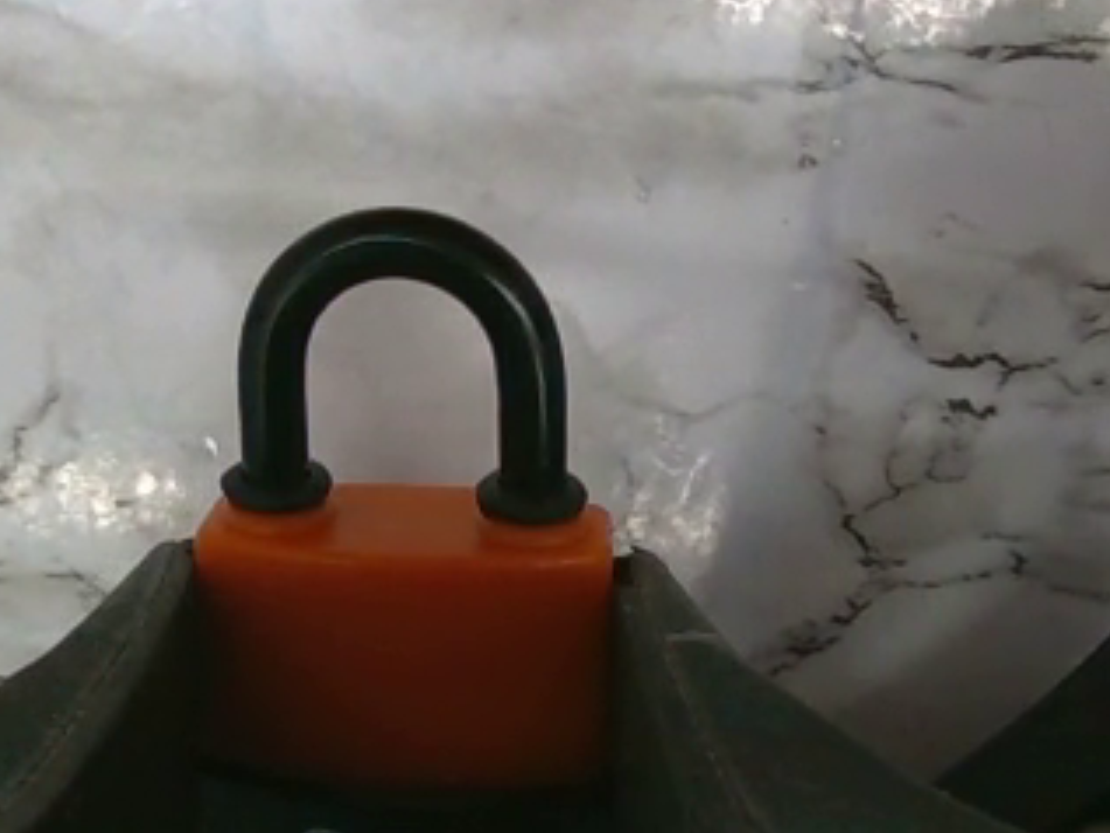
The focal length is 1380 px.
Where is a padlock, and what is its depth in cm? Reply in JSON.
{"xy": [407, 635], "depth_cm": 13.2}
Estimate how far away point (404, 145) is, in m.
0.174
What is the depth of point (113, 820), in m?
0.100
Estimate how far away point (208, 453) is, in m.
0.183
